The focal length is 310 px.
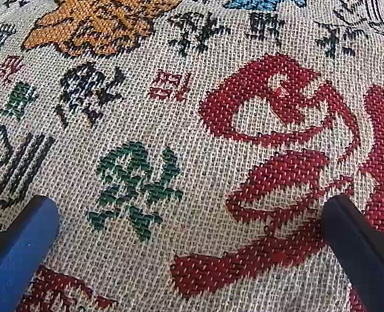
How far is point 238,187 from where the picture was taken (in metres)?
0.12

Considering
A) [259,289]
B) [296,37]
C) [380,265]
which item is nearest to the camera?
[380,265]

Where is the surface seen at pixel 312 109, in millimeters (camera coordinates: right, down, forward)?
(56, -20, 136)

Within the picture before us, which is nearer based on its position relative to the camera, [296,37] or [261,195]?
[261,195]

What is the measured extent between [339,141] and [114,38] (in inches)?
5.00

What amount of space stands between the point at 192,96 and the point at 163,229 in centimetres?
6.2

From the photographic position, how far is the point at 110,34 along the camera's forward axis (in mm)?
159

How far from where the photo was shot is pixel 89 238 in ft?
0.36

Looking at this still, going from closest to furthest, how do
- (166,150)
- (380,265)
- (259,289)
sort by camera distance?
(380,265)
(259,289)
(166,150)

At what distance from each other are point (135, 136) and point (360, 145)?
0.328 feet

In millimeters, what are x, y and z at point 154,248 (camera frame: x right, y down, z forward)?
(-13, 34, 108)

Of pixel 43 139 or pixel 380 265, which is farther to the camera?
pixel 43 139

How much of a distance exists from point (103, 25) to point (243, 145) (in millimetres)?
107

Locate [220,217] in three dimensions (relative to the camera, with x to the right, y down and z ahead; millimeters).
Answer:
(11, 23, 114)

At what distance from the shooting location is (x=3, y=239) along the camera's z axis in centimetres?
7.8

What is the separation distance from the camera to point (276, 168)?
12.3 centimetres

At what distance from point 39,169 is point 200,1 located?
0.14m

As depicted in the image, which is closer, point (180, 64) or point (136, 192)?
point (136, 192)

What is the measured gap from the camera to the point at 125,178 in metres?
0.12

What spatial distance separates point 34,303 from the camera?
0.10 metres

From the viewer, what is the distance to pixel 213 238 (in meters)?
0.11

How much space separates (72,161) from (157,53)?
0.229 feet

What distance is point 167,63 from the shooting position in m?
0.15
